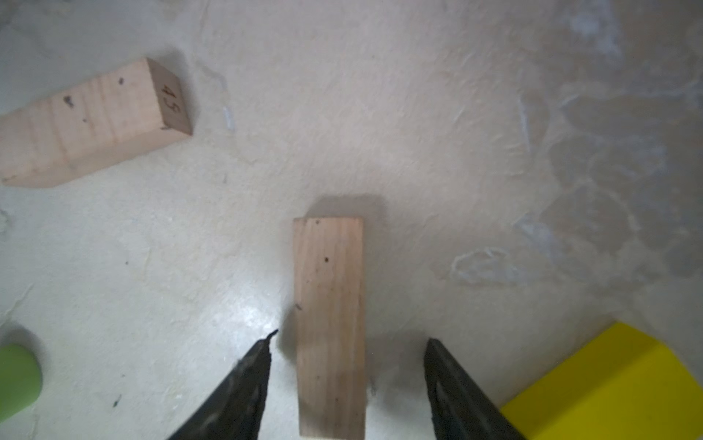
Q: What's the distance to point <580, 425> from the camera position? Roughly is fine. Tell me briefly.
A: Roughly 80 mm.
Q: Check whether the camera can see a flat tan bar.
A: yes
